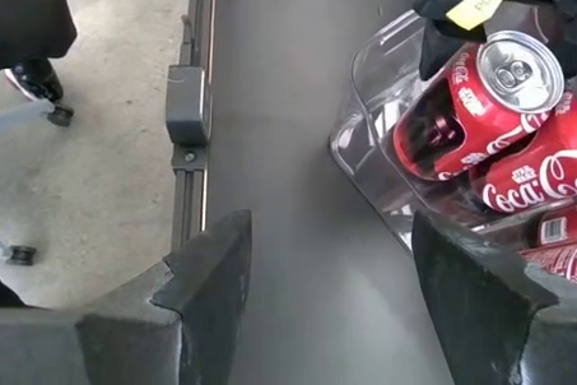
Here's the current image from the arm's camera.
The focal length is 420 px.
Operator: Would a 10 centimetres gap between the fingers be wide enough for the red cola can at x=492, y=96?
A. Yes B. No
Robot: A
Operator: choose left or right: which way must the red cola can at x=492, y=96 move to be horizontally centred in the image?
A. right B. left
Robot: B
